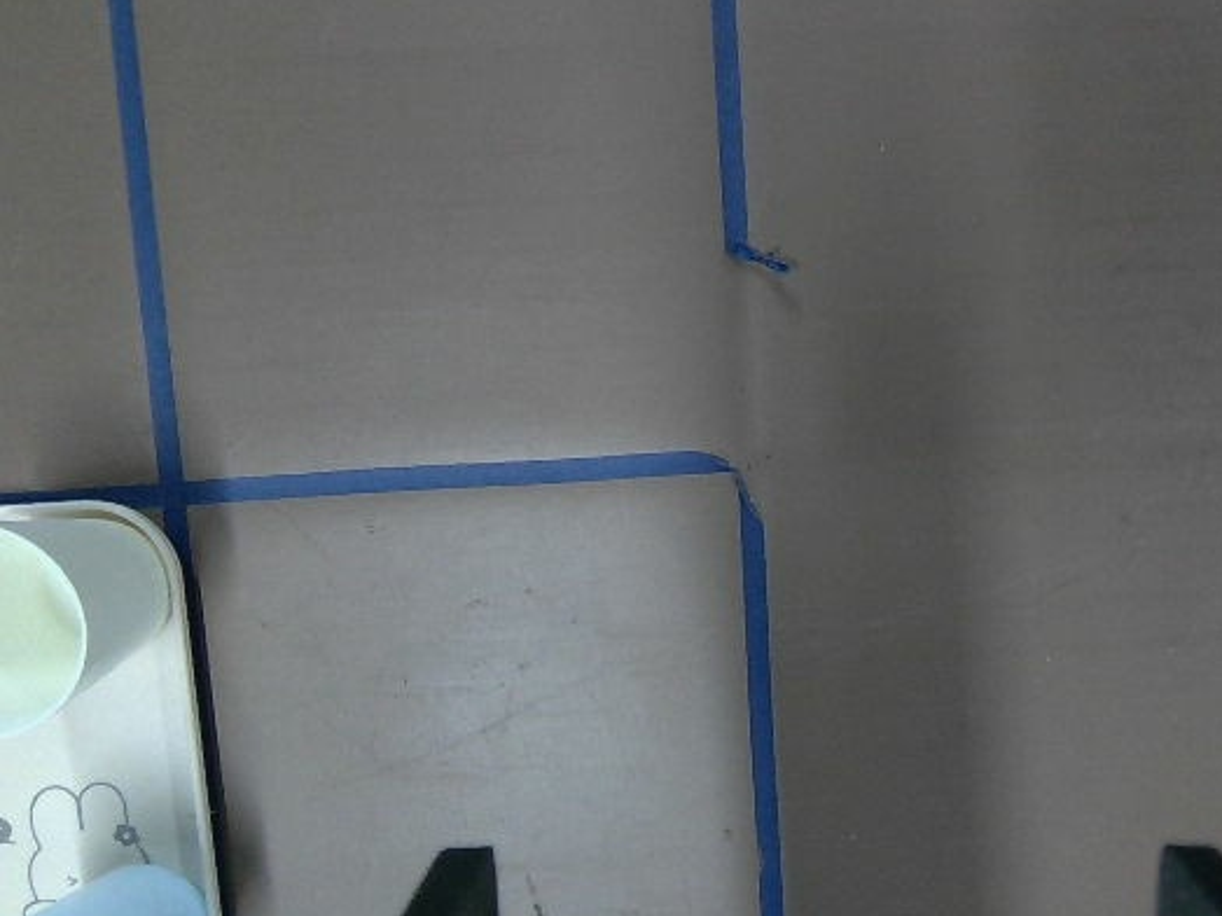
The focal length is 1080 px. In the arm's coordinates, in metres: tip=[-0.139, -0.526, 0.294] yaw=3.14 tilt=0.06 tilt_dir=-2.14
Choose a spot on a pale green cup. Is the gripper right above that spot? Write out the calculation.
Pale green cup: pixel (36, 627)
Going straight down, the gripper lands at: (764, 573)
Gap right in the picture ≈ -0.307 m
Gap up in the picture ≈ -0.015 m
Picture right, in the arm's axes = (cos(yaw), sin(yaw)) = (cos(3.14), sin(3.14)) = (-1.000, 0.002)
Picture up, in the arm's axes = (-sin(yaw), cos(yaw)) = (-0.002, -1.000)
Move = gap right * picture right + gap up * picture up = -0.307 * (-1.000, 0.002) + (-0.015) * (-0.002, -1.000) = (0.307, 0.014) m
New position = tip + move = (-0.139, -0.526) + (0.307, 0.014) = (0.168, -0.512) m
Distance to move = sqrt(0.307^2 + 0.014^2) = 0.307 m
Lined up (within 0.02 m)? 0.307 >= 0.02, so no
